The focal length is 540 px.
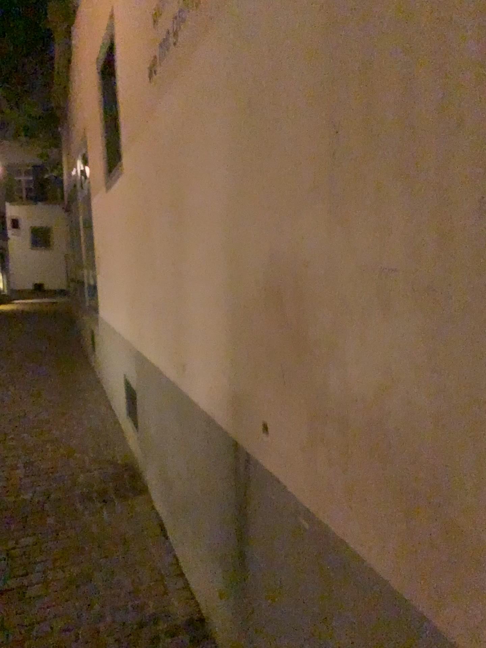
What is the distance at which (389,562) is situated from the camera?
93cm

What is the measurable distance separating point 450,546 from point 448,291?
1.20 feet

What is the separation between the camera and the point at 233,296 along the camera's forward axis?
168 cm

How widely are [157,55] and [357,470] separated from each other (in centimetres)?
224

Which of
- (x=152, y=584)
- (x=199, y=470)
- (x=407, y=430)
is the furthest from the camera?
(x=152, y=584)

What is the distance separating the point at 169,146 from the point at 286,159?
4.27 feet

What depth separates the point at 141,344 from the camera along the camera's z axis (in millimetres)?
3553

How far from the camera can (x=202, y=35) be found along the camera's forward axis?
187 cm

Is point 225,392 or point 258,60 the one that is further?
point 225,392

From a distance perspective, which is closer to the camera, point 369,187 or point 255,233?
point 369,187

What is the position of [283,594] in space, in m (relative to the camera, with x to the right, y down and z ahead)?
(0.11, 0.73, 1.42)

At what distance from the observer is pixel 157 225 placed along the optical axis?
2773 millimetres

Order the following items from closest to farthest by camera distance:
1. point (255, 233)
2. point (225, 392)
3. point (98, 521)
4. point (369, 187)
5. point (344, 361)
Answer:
1. point (369, 187)
2. point (344, 361)
3. point (255, 233)
4. point (225, 392)
5. point (98, 521)

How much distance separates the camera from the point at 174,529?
284 centimetres

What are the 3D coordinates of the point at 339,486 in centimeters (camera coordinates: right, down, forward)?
(20, 34, 109)

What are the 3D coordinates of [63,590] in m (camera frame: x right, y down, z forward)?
(-0.82, 1.25, 2.49)

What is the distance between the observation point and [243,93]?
4.92ft

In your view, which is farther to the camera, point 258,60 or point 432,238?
point 258,60

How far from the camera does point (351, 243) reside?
990 mm

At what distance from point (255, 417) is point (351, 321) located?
2.11ft

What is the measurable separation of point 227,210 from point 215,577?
141cm

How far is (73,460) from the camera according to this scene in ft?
13.4

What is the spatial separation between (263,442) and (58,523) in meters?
2.13
